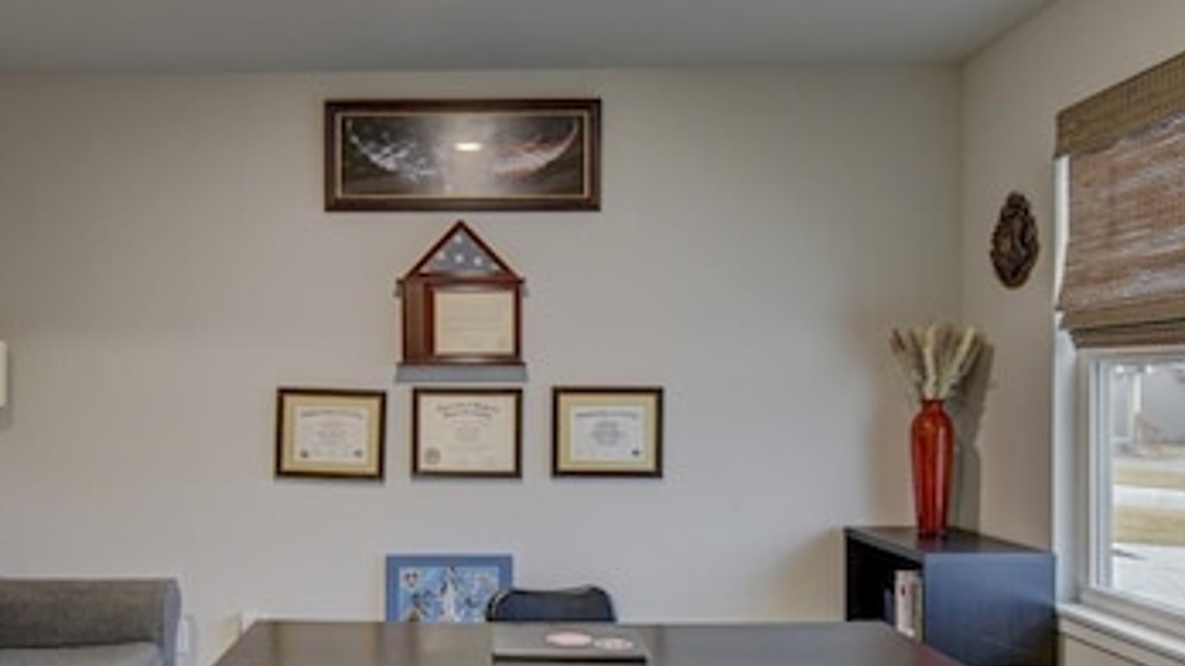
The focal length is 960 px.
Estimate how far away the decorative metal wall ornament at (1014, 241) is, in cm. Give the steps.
Endpoints: (1022, 193), (1008, 290)
Physical size ≈ 32.6 cm
Size in pixels = sqrt((1022 - 1008)^2 + (290 - 193)^2) = 98 px
Distance = focal length * physical size / size in pixels = 960 * 32.6 / 98 = 319.3 cm
